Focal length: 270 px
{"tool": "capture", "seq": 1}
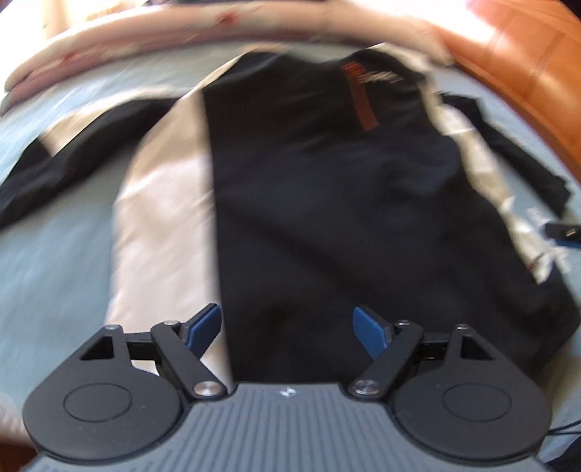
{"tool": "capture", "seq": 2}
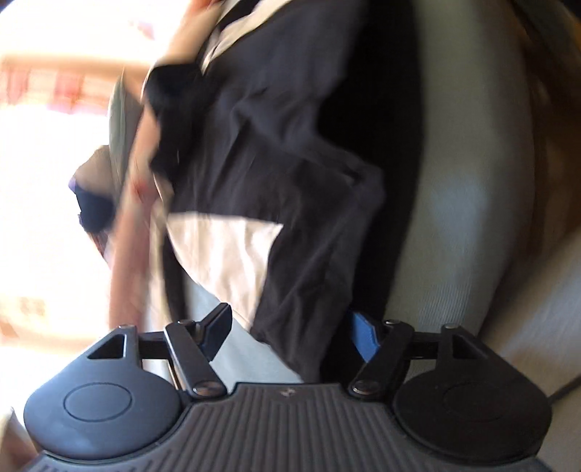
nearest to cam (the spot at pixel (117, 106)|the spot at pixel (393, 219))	The spot at pixel (393, 219).
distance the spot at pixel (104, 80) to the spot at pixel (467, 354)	110.5 in.
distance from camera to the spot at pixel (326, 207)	6.6 in.
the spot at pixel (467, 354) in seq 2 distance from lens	3.0 in.
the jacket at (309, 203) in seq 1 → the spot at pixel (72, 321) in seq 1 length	10.4 in.
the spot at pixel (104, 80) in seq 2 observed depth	65.7 in.
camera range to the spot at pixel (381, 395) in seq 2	2.3 in.
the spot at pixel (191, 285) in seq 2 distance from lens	14.5 in.
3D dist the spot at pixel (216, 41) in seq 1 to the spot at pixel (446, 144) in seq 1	32.0 in.
